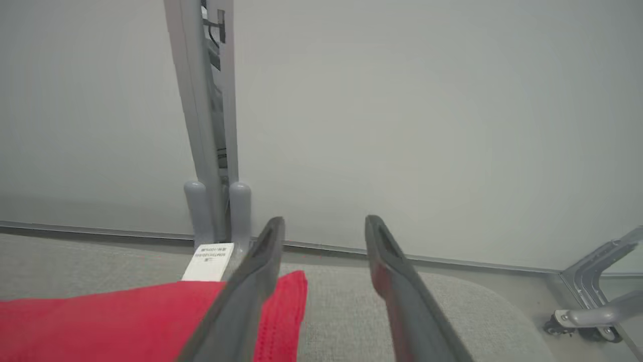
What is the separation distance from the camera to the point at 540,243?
1.657 ft

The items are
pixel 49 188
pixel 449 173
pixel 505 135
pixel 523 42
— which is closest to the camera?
pixel 523 42

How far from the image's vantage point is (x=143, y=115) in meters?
0.371

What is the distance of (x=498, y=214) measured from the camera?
461 mm

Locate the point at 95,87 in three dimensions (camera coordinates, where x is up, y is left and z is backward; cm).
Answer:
(16.1, 32.0, -34.1)

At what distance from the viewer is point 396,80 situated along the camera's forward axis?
0.323 meters

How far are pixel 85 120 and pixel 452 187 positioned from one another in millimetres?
604

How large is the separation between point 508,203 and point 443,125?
0.216m

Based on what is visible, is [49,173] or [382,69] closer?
[382,69]

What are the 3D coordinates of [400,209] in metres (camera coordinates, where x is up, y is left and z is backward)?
(-0.016, -0.153, -0.475)

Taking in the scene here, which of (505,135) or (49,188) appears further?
(49,188)

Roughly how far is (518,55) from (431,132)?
0.131 m

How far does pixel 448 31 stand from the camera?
0.280 m

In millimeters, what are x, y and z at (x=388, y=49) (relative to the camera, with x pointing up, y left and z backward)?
(185, -83, -299)

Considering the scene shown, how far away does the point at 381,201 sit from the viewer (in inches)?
18.45

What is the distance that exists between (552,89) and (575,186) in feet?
0.665

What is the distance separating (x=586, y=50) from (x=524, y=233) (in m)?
0.336

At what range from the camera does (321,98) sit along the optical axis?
0.354m

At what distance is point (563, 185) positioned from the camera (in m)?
0.404

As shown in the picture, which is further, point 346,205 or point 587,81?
point 346,205

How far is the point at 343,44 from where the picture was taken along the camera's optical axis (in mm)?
302

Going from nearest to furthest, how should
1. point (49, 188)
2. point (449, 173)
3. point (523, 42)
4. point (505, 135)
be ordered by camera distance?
point (523, 42)
point (505, 135)
point (449, 173)
point (49, 188)

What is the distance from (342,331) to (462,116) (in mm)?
323
